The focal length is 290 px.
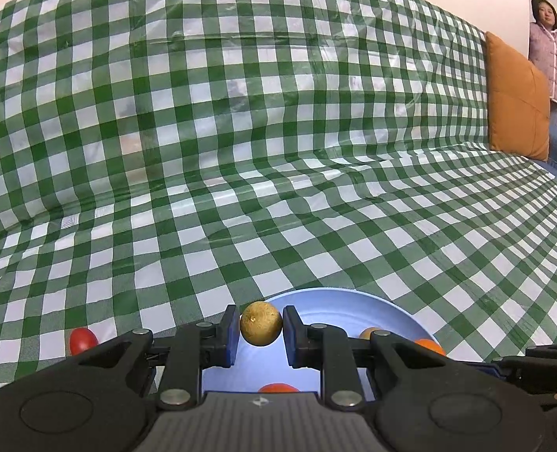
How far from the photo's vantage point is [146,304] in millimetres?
265

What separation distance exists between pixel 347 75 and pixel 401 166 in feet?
0.683

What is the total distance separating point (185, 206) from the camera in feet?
1.312

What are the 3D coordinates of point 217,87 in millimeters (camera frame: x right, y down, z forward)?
(-97, -228, 431)

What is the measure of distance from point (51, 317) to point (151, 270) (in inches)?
5.26

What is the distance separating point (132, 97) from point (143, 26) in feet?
0.395

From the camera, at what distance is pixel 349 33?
0.482 m

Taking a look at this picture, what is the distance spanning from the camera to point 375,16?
492 millimetres

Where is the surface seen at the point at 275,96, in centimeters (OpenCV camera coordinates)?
(-0.3, -22.7, 47.5)

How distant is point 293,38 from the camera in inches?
17.72

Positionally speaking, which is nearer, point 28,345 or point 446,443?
point 446,443

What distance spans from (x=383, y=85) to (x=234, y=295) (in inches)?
21.12

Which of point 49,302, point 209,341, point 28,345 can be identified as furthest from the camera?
point 49,302

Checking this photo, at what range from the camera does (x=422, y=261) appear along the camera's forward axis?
334 mm

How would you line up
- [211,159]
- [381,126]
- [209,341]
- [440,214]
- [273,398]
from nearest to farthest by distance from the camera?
[273,398] < [209,341] < [440,214] < [211,159] < [381,126]

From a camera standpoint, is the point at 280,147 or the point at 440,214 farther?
the point at 280,147

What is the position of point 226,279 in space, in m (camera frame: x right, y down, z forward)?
(-0.055, 0.056, 0.299)

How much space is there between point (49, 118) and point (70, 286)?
0.855 feet

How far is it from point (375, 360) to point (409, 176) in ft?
1.699

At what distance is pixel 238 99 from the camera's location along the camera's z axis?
1.483 feet

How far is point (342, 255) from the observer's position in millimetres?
336

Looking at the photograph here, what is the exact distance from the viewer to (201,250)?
33.6 cm

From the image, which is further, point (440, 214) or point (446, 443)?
point (440, 214)
